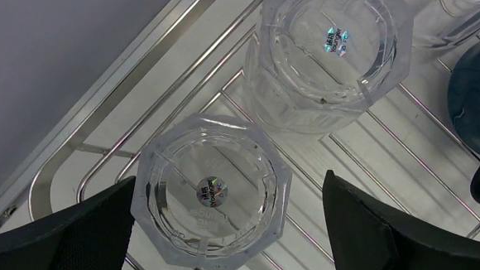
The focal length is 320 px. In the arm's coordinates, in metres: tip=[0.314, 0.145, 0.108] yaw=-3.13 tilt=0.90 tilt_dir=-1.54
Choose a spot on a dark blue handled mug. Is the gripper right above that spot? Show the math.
Dark blue handled mug: at (477, 91)
Where the gripper would land: (230, 200)
Error right in the picture ~ 0.144 m
Error up in the picture ~ 0.060 m
Picture right, in the arm's axes = (cos(yaw), sin(yaw)) = (cos(-3.13), sin(-3.13)) = (-1.000, -0.012)
Picture up, in the arm's axes = (-sin(yaw), cos(yaw)) = (0.012, -1.000)
Move = error right * picture right + error up * picture up = 0.144 * (-1.000, -0.012) + 0.060 * (0.012, -1.000) = (-0.143, -0.062) m
New position = tip + move = (0.314, 0.145) + (-0.143, -0.062) = (0.171, 0.083) m
Length of the move = sqrt((-0.143)**2 + (-0.062)**2) = 0.156 m
Lined up (within 0.02 m)? 0.156 >= 0.02, so no
